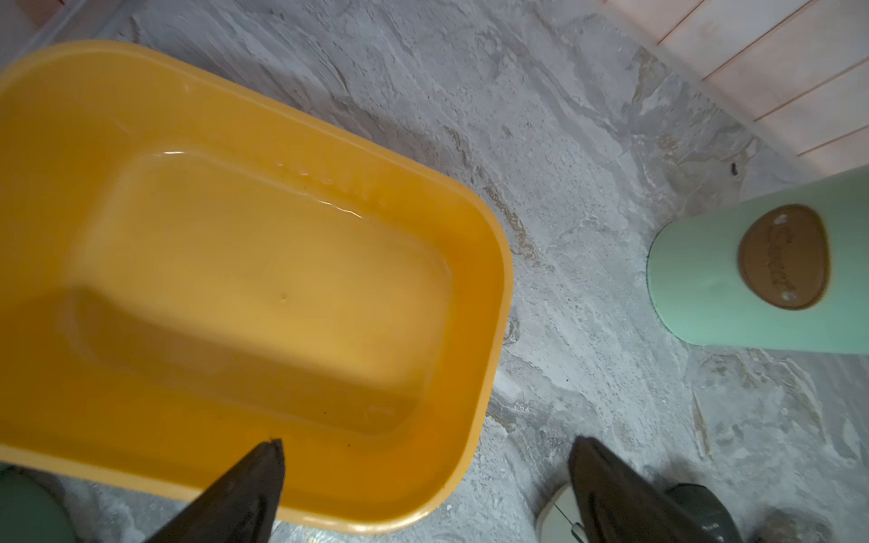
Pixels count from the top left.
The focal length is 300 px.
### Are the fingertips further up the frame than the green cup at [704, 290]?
No.

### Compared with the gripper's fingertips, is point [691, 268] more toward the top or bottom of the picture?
Top.

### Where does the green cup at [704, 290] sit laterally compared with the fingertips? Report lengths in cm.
Right: 18.7 centimeters.

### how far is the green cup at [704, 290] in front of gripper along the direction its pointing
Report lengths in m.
~0.116 meters.

